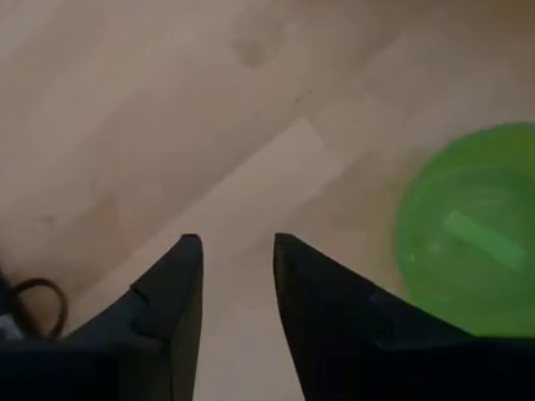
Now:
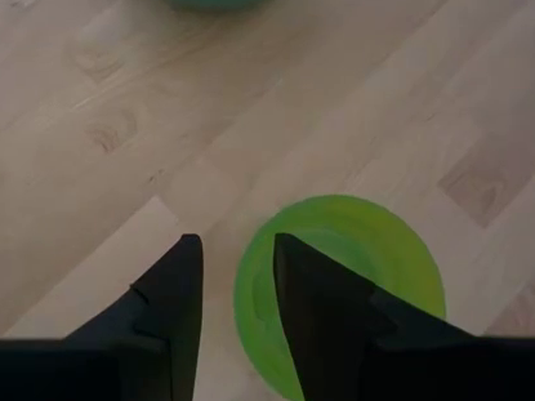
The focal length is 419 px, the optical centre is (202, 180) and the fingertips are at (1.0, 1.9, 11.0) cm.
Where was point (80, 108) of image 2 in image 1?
[225, 20]
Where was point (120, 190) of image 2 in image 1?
[264, 110]
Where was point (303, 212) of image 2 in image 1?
[474, 146]
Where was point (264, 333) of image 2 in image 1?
[421, 277]
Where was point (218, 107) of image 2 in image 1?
[379, 20]
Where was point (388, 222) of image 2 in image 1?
out of view
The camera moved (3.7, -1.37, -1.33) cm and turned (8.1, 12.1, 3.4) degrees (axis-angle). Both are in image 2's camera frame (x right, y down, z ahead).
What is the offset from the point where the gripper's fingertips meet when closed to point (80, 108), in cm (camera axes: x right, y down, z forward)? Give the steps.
Match in image 1: (225, 20)
Lens distortion: small
Without the rotation = (225, 20) rotated by (-8.1, -12.1, -3.4) degrees = (129, 85)
Parallax in x = 129 - 80 = 49 px
Pixels from centre = 129 - 202 = -73 px
Depth = (focal length * move right - pixels from centre * move ahead) / parallax = (419 * 3.7 - (-73) * (-1.33)) / 49 = (1550.3 - 97.09) / 49 = 1453.21 / 49 = 29.7 cm
Right of the camera = (x - centre x) * depth / focal length = (80 - 202) * 29.7 / 419 = -8.6 cm
Down from the camera = (y - centre y) * depth / focal length = (108 - 180) * 29.7 / 419 = -5.1 cm
Offset = (right, down, depth) - fingertips = (-8.6, -5.1, 29.7) - (1.0, 1.9, 11.0) = (-9.6, -7.0, 18.7) cm
If I closed now, would that point be between the fingertips? no
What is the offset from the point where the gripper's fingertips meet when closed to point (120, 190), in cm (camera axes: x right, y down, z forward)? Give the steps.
Match in image 1: (264, 110)
Lens distortion: small
Without the rotation = (264, 110) rotated by (-8.1, -12.1, -3.4) degrees = (172, 170)
Parallax in x = 172 - 120 = 52 px
Pixels from centre = 172 - 202 = -30 px
Depth = (focal length * move right - pixels from centre * move ahead) / parallax = (419 * 3.7 - (-30) * (-1.33)) / 52 = (1550.3 - 39.9) / 52 = 1510.4 / 52 = 29.0 cm
Right of the camera = (x - centre x) * depth / focal length = (120 - 202) * 29.0 / 419 = -5.7 cm
Down from the camera = (y - centre y) * depth / focal length = (190 - 180) * 29.0 / 419 = 0.7 cm
Offset = (right, down, depth) - fingertips = (-5.7, 0.7, 29.0) - (1.0, 1.9, 11.0) = (-6.7, -1.2, 18.0) cm
If I closed now, would that point be between the fingertips? no
